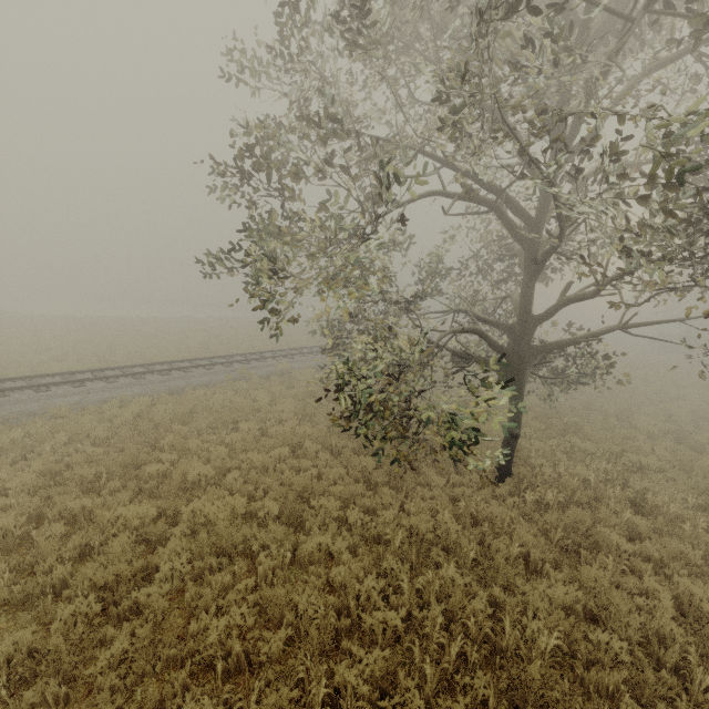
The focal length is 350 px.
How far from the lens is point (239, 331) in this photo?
111 feet

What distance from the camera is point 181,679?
14.2 feet

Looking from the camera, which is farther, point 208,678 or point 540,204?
point 540,204

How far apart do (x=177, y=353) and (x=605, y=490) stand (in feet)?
76.9

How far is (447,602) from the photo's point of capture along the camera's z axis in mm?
5406

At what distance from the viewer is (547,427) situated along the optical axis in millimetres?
13688

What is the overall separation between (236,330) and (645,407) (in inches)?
1239

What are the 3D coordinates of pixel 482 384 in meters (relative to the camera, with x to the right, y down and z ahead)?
(2.25, 0.54, 6.23)

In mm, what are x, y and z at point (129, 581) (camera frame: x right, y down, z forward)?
(-3850, 3869, 6055)

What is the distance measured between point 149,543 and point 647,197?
10072mm

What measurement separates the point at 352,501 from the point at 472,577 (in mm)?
2868

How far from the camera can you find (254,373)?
17.8 metres

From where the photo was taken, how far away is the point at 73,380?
45.9 ft

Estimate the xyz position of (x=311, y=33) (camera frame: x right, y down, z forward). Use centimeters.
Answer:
(-81, -612, 677)

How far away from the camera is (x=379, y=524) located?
7.52 meters

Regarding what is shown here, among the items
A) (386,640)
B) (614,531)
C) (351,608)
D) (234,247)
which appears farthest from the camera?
(614,531)

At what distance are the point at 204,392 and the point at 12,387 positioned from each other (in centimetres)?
635

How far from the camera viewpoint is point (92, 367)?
1756cm

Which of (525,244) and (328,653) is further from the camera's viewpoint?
(525,244)

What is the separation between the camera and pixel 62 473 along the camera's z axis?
8.73 metres

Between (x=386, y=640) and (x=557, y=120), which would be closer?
(x=557, y=120)

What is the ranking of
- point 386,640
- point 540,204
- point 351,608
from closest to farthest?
point 386,640, point 351,608, point 540,204
